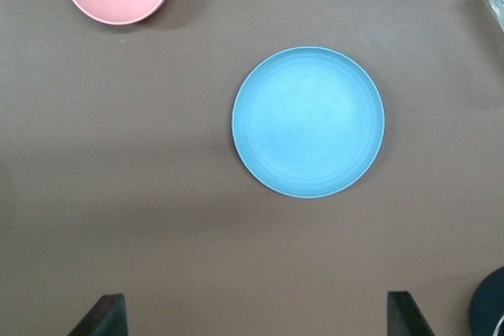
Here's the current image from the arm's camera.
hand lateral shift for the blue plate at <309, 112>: 1.7 inches to the right
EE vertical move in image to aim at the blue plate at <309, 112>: up
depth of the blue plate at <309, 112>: 23.4 inches
